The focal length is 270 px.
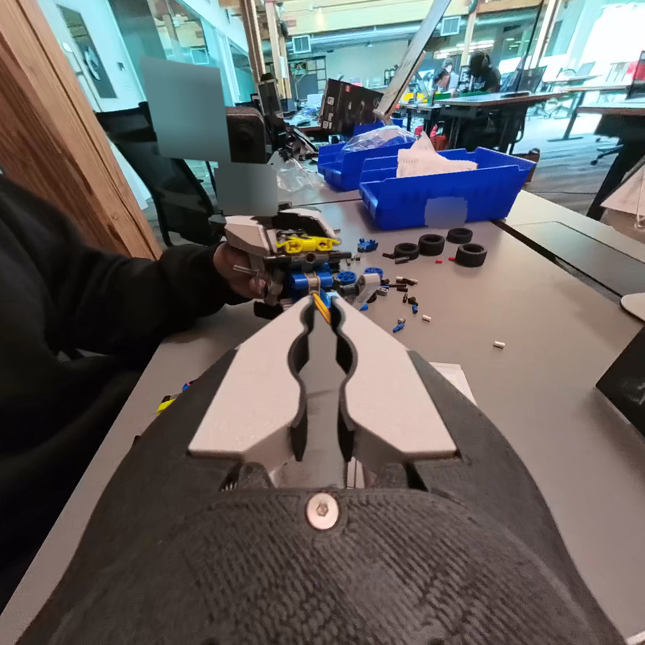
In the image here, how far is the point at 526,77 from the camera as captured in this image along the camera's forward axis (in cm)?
274.1

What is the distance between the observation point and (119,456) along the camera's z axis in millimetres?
240

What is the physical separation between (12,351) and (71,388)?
0.058 m

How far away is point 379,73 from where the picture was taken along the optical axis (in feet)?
16.289

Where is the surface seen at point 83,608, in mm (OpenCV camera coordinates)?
(-34, 41, 39)

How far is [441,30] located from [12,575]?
7.293m

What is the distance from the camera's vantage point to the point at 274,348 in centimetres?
9.5

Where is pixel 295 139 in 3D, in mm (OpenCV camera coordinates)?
(-145, -974, 1438)

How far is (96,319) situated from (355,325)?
0.359 m

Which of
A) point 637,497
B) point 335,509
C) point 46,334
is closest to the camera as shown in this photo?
point 335,509

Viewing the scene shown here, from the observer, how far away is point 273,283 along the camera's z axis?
0.174 m

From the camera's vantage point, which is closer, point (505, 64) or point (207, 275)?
point (207, 275)

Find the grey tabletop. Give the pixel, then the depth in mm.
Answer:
(523, 314), 340 mm

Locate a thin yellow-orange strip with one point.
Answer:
(323, 310)

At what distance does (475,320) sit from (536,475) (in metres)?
0.182

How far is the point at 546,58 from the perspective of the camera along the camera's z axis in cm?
414.7

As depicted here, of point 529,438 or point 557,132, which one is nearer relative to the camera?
point 529,438

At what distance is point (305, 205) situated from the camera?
0.757 meters

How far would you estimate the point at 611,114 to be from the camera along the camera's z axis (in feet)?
4.978
